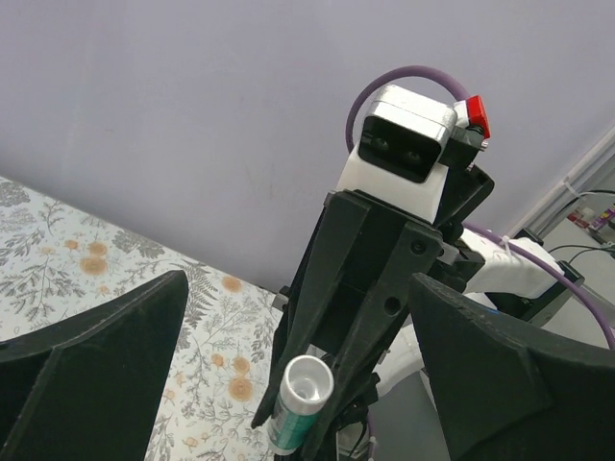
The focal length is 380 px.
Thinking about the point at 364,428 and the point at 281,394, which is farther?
the point at 364,428

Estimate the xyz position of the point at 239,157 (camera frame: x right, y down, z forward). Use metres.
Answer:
(-0.104, -0.132, 0.653)

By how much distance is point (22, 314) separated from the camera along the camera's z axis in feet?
1.591

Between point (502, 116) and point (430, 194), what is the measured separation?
50.1 cm

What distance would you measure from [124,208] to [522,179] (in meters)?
0.729

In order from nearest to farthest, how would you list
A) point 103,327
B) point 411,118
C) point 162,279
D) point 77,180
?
point 103,327
point 162,279
point 411,118
point 77,180

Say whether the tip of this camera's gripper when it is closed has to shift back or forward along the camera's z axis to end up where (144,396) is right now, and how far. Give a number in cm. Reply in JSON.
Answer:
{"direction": "back", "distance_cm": 3.9}

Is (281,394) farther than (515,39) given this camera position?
No

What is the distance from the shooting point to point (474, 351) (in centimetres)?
9.3

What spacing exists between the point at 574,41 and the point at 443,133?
0.552 metres

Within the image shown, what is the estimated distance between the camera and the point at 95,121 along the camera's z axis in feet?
2.065

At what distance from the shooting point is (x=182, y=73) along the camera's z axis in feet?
1.918

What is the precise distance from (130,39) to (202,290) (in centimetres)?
41.8

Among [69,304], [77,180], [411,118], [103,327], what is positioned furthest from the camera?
[77,180]

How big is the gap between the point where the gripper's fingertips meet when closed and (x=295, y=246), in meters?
0.593

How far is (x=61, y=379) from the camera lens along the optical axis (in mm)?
71

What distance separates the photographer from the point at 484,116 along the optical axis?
19.4 cm

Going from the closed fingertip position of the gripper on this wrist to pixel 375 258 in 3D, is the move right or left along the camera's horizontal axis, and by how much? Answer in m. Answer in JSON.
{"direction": "right", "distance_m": 0.041}

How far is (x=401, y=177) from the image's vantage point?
0.689ft

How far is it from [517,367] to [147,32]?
2.114 feet

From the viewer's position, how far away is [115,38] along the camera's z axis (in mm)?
564

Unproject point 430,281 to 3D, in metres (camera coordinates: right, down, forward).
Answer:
(0.045, 0.016, 0.128)

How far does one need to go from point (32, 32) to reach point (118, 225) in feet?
1.086

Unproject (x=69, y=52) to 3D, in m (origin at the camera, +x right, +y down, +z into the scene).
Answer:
(-0.357, -0.281, 0.576)

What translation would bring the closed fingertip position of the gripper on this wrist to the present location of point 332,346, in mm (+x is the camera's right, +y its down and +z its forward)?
(18, 39, 43)

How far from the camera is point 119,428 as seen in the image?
0.095 metres

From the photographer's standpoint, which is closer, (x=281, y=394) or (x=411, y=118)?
(x=281, y=394)
